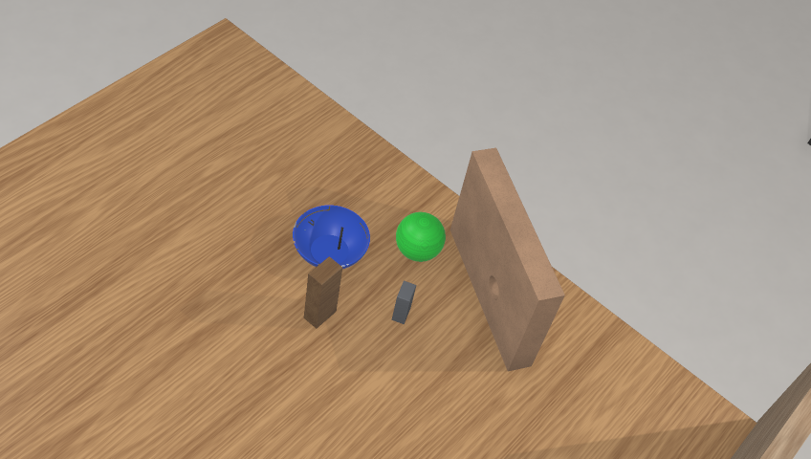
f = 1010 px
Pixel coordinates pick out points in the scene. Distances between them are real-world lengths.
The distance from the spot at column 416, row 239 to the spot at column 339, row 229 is 10.7 cm.
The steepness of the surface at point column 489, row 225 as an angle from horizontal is 90°.
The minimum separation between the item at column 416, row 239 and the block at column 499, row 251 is 2.2 cm.
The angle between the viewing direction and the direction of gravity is 38°.
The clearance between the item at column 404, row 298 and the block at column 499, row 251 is 8.7 cm.
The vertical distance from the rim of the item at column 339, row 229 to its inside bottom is 3.0 cm.
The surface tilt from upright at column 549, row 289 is 90°.
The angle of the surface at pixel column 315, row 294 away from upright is 0°.
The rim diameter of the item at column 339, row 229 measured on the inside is 9.2 cm.
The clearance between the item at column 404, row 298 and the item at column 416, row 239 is 5.4 cm.
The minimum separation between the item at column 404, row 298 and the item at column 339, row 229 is 6.4 cm.
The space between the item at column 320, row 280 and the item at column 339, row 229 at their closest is 2.6 cm.
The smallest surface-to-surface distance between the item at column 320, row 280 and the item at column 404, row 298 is 6.7 cm.
